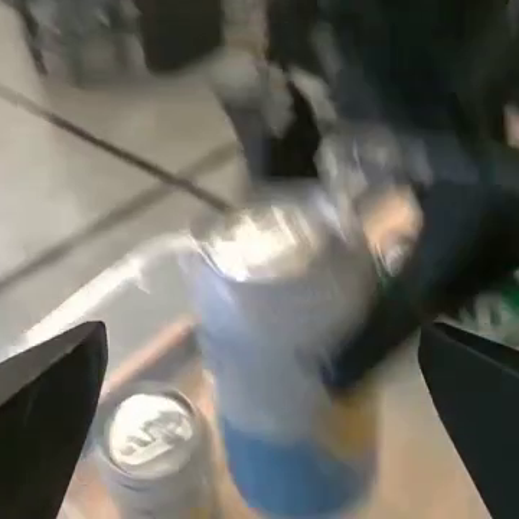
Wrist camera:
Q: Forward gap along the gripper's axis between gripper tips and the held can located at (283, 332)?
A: 3.4 cm.
